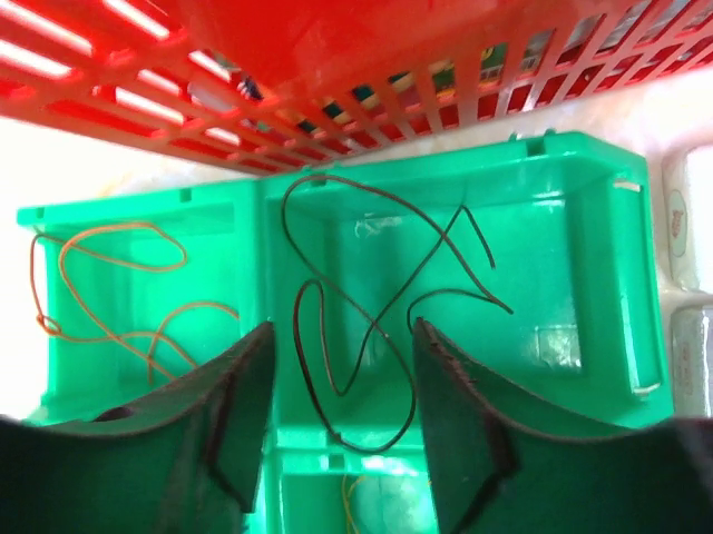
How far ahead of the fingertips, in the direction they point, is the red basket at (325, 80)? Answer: 6.0cm
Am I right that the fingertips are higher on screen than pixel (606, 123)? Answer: no
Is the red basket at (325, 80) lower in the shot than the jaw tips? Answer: no
